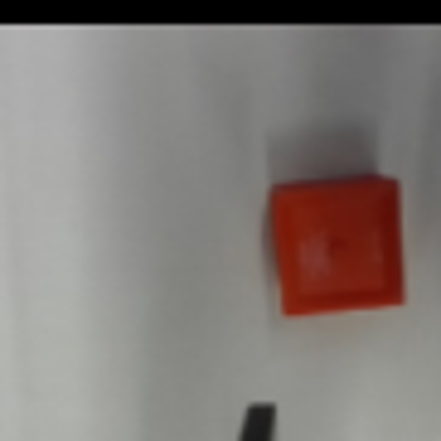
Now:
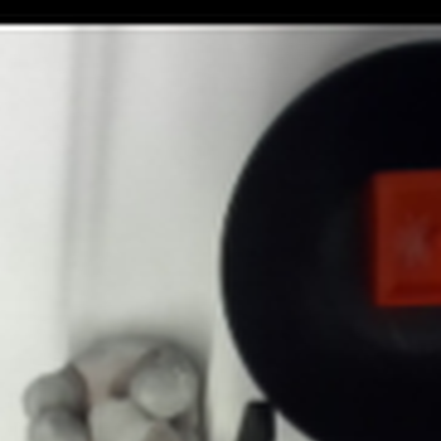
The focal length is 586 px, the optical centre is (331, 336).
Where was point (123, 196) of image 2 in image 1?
out of view
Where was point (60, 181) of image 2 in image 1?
out of view
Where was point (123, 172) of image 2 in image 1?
out of view
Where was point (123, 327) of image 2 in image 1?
out of view
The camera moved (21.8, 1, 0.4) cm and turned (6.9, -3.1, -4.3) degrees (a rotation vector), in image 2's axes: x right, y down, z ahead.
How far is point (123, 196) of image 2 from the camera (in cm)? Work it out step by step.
Same point in image 1: out of view, so can't triangulate
Depth by eye ≈ 28.9 cm
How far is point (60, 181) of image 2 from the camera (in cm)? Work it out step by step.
Same point in image 1: out of view, so can't triangulate
Depth by eye ≈ 28.8 cm
